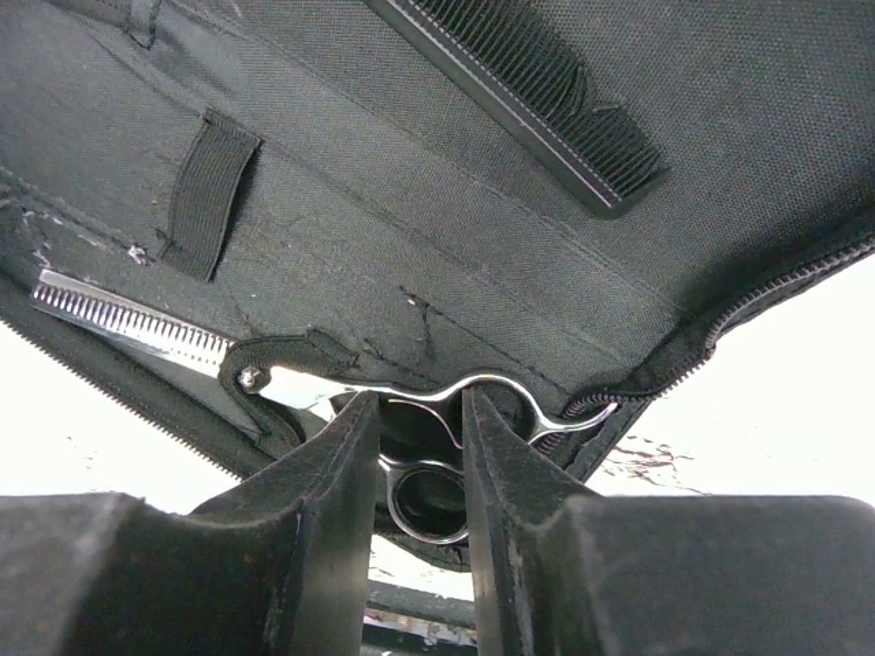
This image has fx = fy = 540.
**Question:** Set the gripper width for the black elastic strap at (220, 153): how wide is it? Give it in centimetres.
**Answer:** 1.6

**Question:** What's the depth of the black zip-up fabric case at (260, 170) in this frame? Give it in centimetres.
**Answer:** 14.3

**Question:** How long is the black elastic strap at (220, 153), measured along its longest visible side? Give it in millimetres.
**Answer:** 45

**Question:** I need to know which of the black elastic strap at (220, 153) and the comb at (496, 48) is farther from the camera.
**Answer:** black elastic strap

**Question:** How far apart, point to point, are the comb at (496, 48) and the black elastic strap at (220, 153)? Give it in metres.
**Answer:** 0.077

